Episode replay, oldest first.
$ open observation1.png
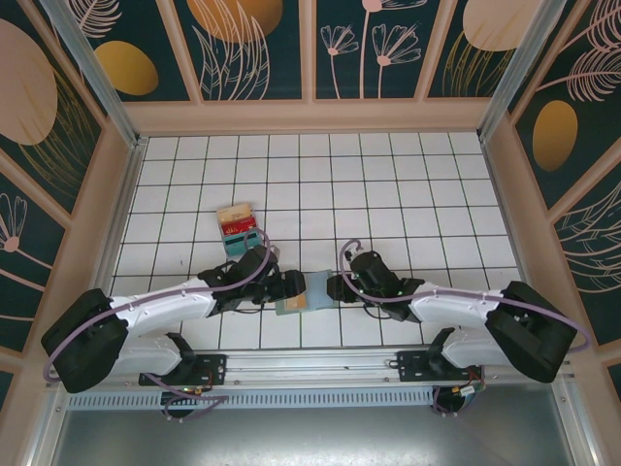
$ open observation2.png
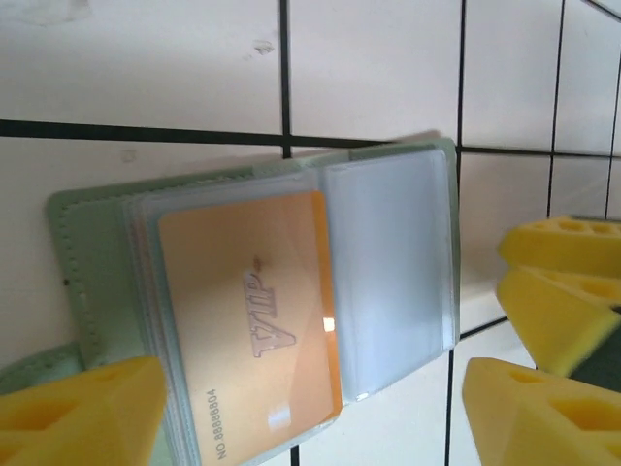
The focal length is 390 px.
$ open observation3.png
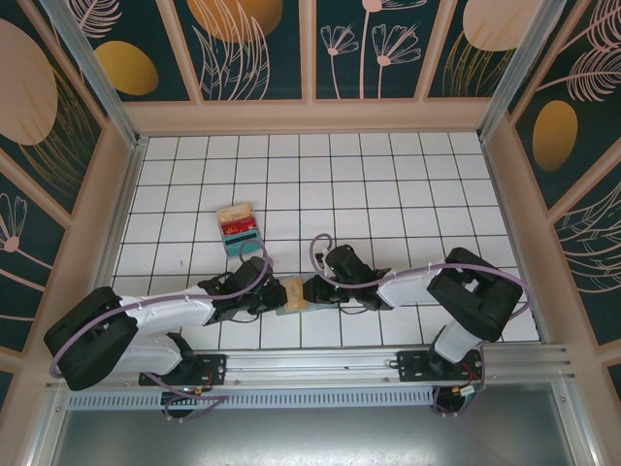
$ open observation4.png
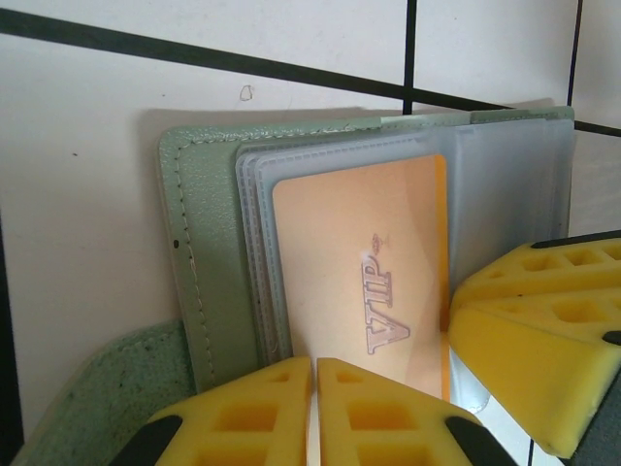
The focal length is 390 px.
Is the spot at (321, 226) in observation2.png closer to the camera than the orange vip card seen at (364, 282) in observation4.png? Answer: No
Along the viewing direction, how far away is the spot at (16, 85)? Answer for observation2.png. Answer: 92 mm
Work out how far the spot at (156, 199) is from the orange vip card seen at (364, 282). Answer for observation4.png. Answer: 54 mm
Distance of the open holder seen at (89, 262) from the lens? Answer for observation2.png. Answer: 101 mm
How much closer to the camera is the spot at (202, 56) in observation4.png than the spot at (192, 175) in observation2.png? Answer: 38 mm
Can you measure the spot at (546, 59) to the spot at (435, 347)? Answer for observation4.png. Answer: 122 mm
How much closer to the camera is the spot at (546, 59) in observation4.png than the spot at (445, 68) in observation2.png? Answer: 27 mm
